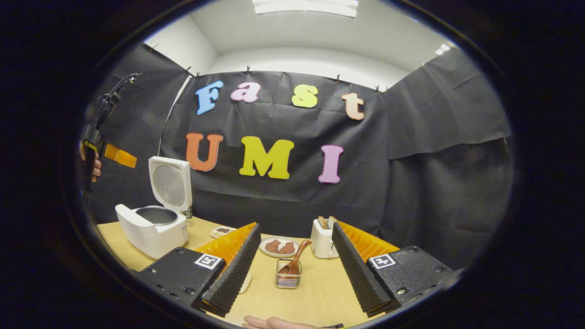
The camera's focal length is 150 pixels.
The spot at pixel (190,128) and the spot at pixel (372,102): which of them is farther from the lens?
Answer: The spot at pixel (372,102).
How far is the spot at pixel (372,102) located from the spot at pixel (269,198), in cm?
Answer: 125.2cm.
Find the real distance, not the image one, between the spot at pixel (343,92) and the spot at pixel (190,128). Report lengths in cm.
Answer: 129.9cm.
depth of the spot at pixel (305,161)
Report lengths in cm.
Answer: 101.4cm.
